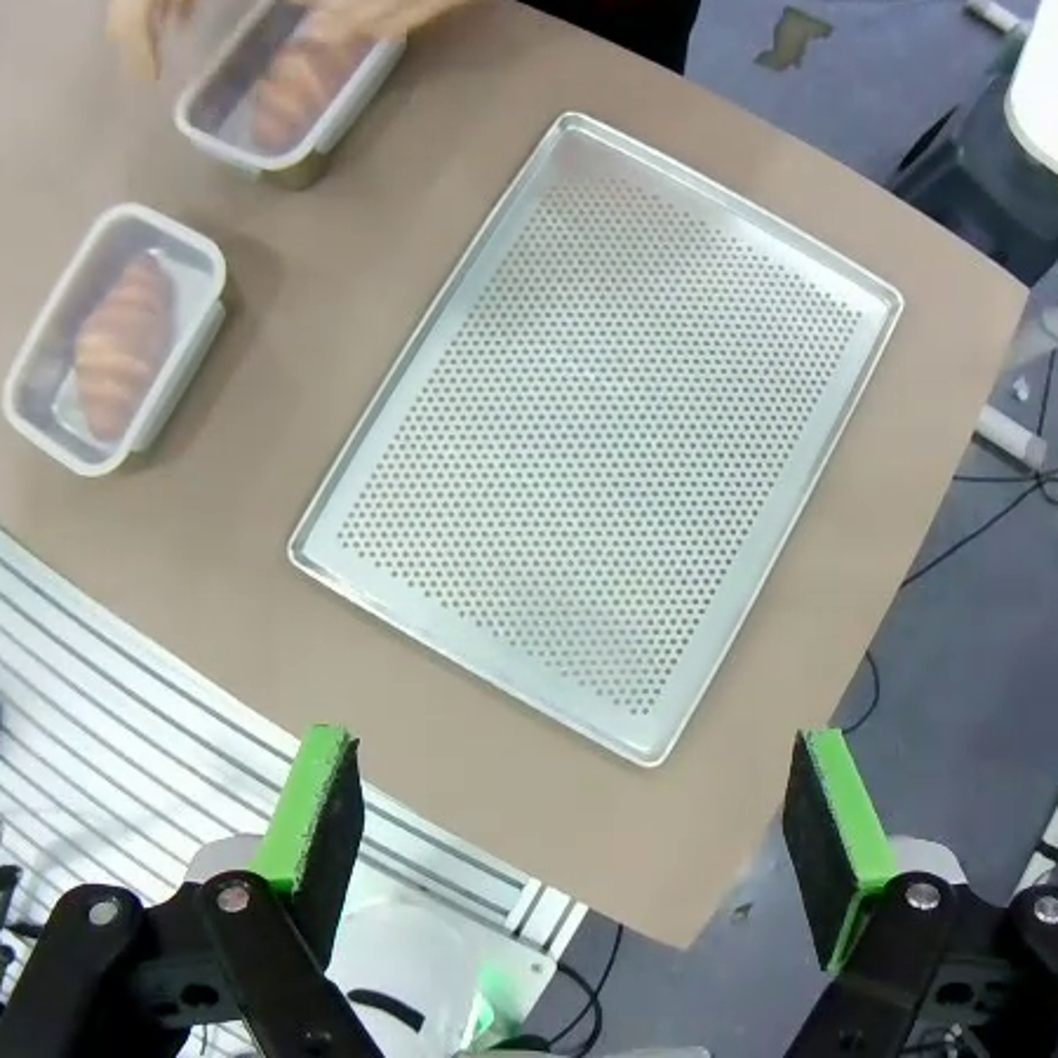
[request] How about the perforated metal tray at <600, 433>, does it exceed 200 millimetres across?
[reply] Yes.
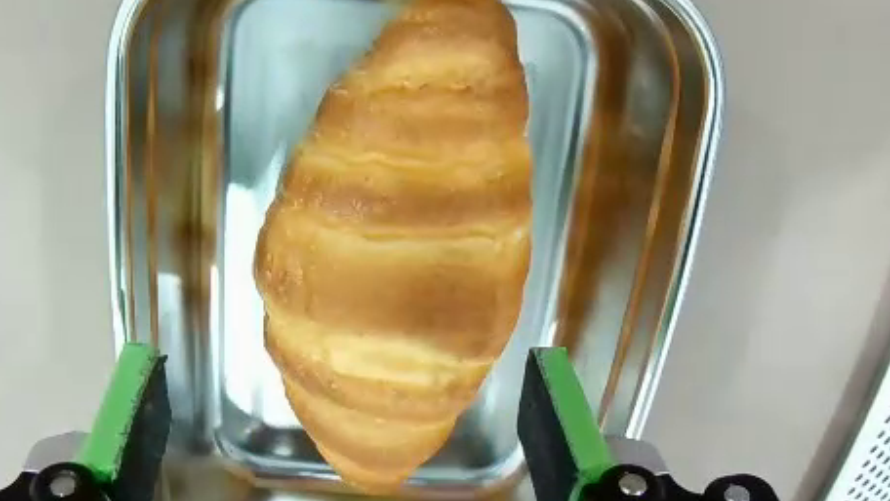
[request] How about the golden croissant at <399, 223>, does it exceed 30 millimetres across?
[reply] Yes.
